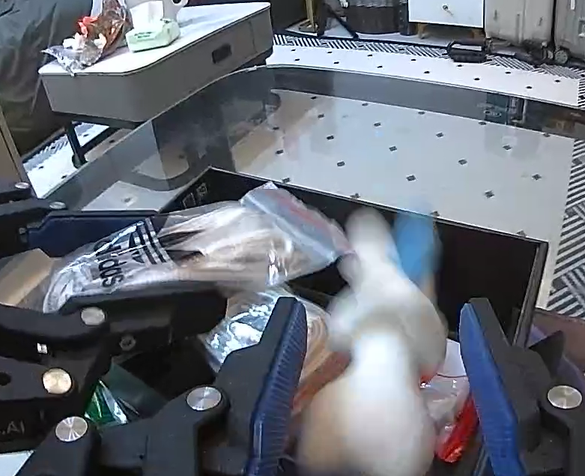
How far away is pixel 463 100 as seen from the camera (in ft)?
1.49

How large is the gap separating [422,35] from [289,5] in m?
0.78

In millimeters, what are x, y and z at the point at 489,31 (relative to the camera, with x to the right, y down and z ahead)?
(818, -883, 1691)

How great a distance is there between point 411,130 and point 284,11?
2.13 metres

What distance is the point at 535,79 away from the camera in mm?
1467

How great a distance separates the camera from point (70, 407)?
0.10 meters

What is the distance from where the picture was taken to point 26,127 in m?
1.59

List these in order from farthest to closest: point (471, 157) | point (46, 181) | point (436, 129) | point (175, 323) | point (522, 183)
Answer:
point (46, 181) > point (436, 129) > point (471, 157) > point (522, 183) > point (175, 323)

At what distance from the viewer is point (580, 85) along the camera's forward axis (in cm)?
138.7

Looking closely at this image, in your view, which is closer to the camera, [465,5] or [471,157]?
[471,157]

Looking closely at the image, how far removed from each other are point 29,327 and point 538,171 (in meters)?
0.38

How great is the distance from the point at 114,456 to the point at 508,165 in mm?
377

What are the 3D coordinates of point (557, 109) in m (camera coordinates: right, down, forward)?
(0.276, -0.135, 0.412)

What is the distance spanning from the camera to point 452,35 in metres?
1.84

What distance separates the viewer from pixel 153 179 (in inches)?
16.47

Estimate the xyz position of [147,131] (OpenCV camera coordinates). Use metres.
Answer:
(-0.170, -0.117, 0.501)

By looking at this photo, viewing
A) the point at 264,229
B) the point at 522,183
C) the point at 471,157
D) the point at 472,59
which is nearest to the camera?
the point at 264,229

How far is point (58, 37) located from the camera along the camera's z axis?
5.264 ft

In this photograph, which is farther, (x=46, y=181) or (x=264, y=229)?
(x=46, y=181)

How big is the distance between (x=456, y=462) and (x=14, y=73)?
75.61 inches

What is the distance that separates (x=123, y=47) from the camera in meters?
1.20

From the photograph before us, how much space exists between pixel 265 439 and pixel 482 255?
0.454 ft
